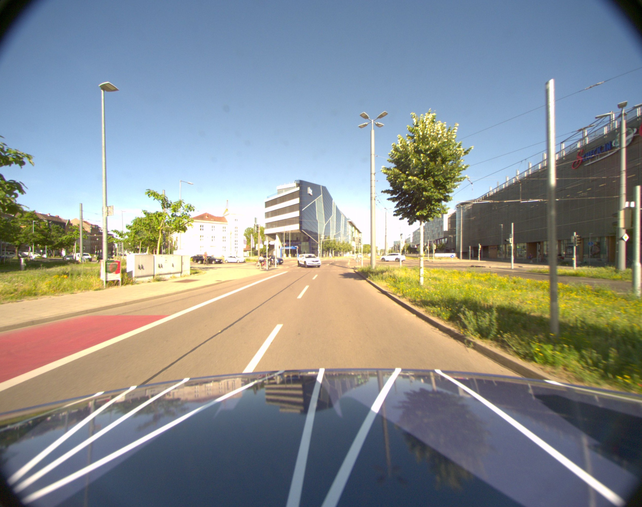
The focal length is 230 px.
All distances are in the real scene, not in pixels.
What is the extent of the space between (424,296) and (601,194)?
56.4 metres

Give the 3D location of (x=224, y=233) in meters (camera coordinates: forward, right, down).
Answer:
(79.77, -34.55, -8.04)

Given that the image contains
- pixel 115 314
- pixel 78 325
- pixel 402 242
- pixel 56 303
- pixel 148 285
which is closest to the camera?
pixel 78 325

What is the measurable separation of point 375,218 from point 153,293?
1476cm

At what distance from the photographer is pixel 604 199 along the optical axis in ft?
125

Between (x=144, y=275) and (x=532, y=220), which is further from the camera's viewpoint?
(x=532, y=220)

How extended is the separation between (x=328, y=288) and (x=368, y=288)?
197 centimetres

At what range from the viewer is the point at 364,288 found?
11.1m

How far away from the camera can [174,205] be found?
53.6 feet

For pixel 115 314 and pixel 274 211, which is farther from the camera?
pixel 274 211

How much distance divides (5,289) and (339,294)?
1256cm

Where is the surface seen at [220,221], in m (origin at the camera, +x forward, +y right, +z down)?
(78.61, -35.48, -11.83)

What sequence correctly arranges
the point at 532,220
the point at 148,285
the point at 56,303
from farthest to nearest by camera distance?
1. the point at 532,220
2. the point at 148,285
3. the point at 56,303

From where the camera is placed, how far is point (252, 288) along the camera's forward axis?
1140 centimetres

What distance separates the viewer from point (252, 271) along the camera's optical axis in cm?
2144

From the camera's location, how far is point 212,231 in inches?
3042

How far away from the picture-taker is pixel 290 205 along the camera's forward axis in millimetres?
67173

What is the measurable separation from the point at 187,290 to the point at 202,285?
1.37 metres

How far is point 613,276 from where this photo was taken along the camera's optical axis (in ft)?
46.9

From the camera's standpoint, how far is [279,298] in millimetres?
8669

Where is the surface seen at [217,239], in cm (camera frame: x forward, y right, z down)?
(7844, -3641, -571)

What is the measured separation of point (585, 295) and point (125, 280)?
1904 cm

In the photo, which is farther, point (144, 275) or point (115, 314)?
point (144, 275)
